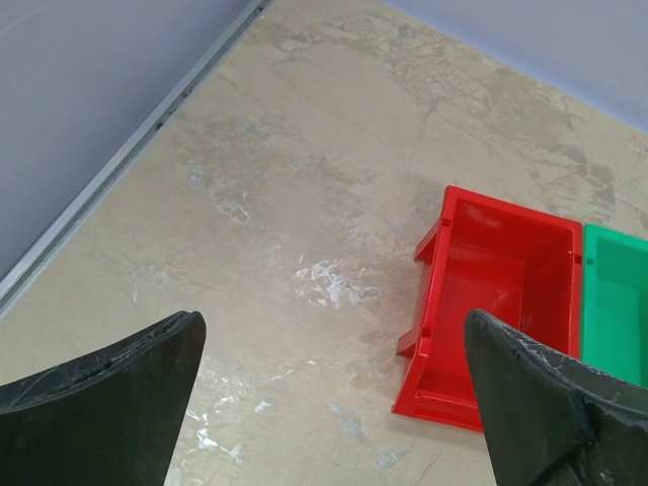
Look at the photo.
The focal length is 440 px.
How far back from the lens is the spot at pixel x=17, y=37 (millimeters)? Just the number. 317
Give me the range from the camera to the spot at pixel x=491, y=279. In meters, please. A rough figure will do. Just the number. 0.40
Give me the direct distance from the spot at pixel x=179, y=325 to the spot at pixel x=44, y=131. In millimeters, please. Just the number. 329
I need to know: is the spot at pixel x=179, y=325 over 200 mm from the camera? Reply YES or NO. NO.
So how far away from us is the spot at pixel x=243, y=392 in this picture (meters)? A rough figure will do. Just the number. 0.35
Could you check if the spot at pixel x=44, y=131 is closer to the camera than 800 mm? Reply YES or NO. YES.
